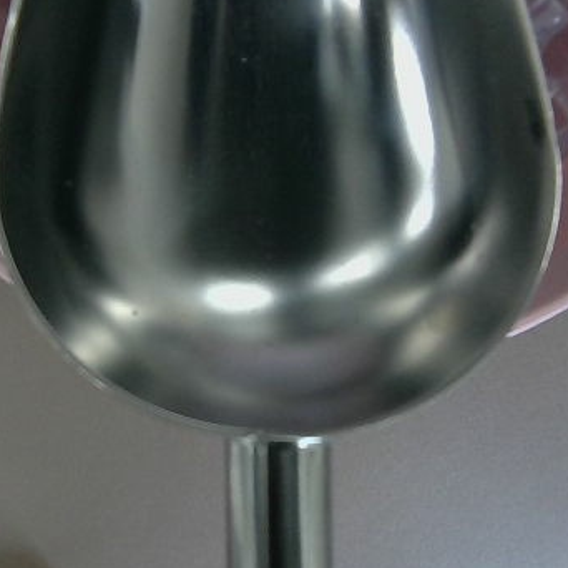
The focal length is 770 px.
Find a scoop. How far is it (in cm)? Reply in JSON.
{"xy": [271, 170], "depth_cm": 14.9}
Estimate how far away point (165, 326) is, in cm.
14.1
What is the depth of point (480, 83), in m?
0.144
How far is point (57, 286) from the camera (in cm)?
13.7
